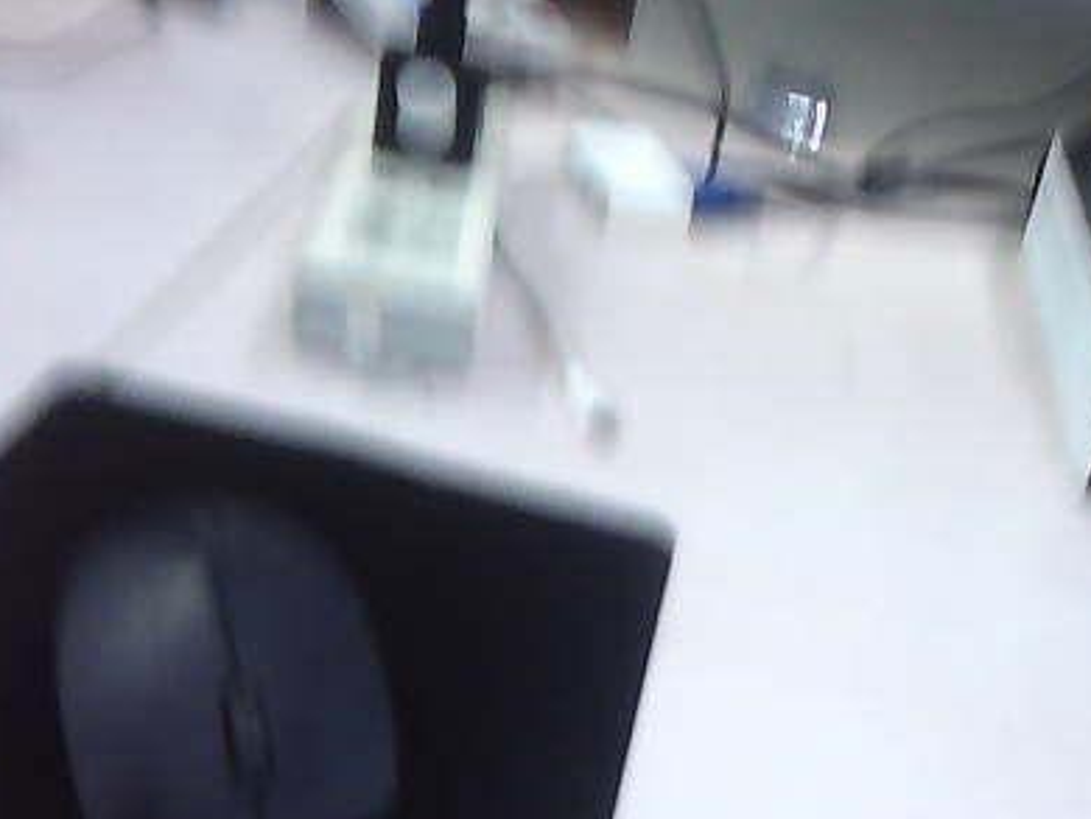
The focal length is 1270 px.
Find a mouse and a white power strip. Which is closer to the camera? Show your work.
Mouse: at (219, 666), depth ≈ 24.7 cm
White power strip: at (393, 261), depth ≈ 39.0 cm
Depths: 24.7 < 39.0
Closer: mouse
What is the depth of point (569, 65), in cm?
65.1
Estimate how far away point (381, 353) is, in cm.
39.6
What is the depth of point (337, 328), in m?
0.390
